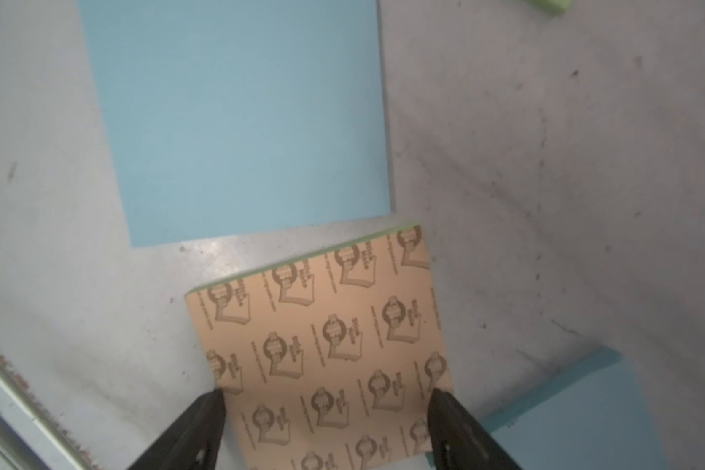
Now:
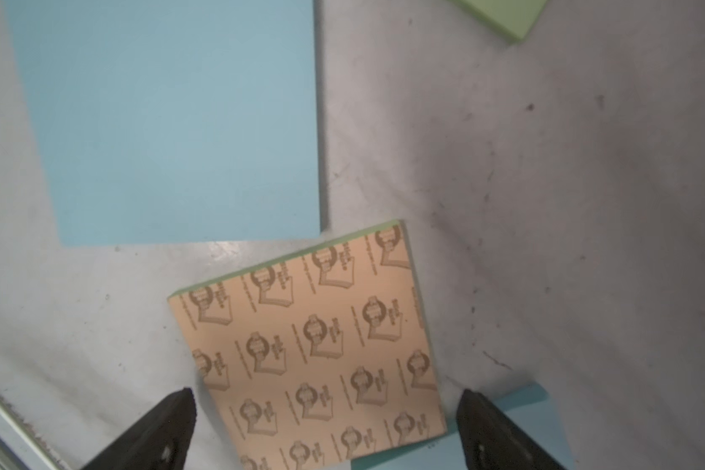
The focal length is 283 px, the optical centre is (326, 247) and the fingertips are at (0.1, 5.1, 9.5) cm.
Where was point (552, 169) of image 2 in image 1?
[600, 130]
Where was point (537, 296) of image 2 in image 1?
[598, 257]
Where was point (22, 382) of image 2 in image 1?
[79, 404]
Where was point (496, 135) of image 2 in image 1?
[546, 103]
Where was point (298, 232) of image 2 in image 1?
[367, 211]
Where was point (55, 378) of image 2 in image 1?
[114, 396]
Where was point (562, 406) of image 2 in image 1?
[637, 369]
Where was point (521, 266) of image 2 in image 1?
[580, 228]
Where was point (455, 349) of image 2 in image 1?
[523, 320]
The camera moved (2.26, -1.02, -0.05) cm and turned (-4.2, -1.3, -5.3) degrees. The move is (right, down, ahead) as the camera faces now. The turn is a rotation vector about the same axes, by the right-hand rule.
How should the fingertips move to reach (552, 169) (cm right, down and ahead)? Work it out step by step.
In image 1: (600, 130)
Lens distortion: small
Corrected for the turn = (600, 130) rotated by (4.2, 1.3, 5.3) degrees = (633, 130)
Parallax in x = 633 - 552 = 81 px
Pixels from centre = 633 - 326 = 307 px
Depth = (focal length × move right - pixels from centre × move ahead) / parallax = (283 × 2.26 - 307 × (-0.05)) / 81 = (639.58 - (-15.35)) / 81 = 654.93 / 81 = 8.1 cm
Right of the camera = (x - centre x) × depth / focal length = (552 - 326) × 8.1 / 283 = 6.5 cm
Down from the camera = (y - centre y) × depth / focal length = (169 - 247) × 8.1 / 283 = -2.2 cm
Offset = (right, down, depth) - fingertips = (6.5, -2.2, 8.1) - (0.1, 5.1, 9.5) = (6.4, -7.3, -1.4) cm
Between the fingers? no
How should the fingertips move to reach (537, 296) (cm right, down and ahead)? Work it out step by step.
In image 1: (598, 257)
Lens distortion: small
Corrected for the turn = (598, 257) rotated by (4.2, 1.3, 5.3) degrees = (609, 262)
Parallax in x = 609 - 537 = 72 px
Pixels from centre = 609 - 326 = 283 px
Depth = (focal length × move right - pixels from centre × move ahead) / parallax = (283 × 2.26 - 283 × (-0.05)) / 72 = (639.58 - (-14.15)) / 72 = 653.73 / 72 = 9.1 cm
Right of the camera = (x - centre x) × depth / focal length = (537 - 326) × 9.1 / 283 = 6.8 cm
Down from the camera = (y - centre y) × depth / focal length = (296 - 247) × 9.1 / 283 = 1.6 cm
Offset = (right, down, depth) - fingertips = (6.8, 1.6, 9.1) - (0.1, 5.1, 9.5) = (6.7, -3.5, -0.4) cm
Between the fingers? no
